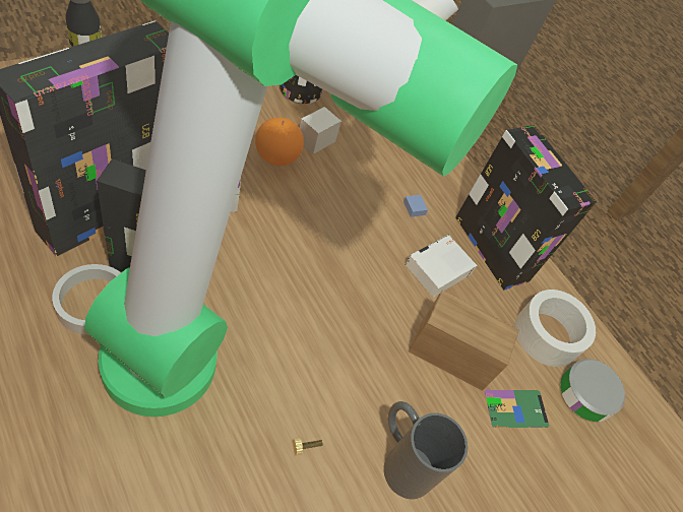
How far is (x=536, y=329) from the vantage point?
0.872 metres

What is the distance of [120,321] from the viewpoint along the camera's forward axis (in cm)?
65.2

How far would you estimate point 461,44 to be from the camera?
18.29 inches

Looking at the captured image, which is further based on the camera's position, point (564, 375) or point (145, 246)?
point (564, 375)

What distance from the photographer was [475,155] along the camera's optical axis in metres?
2.294

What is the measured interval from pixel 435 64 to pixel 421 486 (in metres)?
0.473

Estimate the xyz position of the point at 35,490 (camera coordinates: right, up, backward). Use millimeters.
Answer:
(-327, -250, -666)

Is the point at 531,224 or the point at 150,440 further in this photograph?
the point at 531,224

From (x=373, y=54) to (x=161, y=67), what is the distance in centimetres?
37.1

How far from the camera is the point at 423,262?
0.926m

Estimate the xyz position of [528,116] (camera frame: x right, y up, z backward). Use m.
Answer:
(0.767, 0.574, -2.508)

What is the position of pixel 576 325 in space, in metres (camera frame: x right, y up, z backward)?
(0.356, -0.105, -0.920)

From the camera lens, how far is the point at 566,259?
6.847ft

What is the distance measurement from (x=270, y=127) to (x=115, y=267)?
318mm

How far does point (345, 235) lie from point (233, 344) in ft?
0.841

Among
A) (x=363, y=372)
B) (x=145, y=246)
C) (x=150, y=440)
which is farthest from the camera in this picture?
(x=363, y=372)

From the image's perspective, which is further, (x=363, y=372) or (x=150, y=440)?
(x=363, y=372)

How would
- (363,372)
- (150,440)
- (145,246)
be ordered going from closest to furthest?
1. (145,246)
2. (150,440)
3. (363,372)

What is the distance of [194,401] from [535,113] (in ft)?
7.136

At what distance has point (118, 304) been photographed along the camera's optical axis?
65.7 cm

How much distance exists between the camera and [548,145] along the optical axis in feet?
2.856

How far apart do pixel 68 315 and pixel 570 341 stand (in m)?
0.707

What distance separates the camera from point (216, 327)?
0.684m
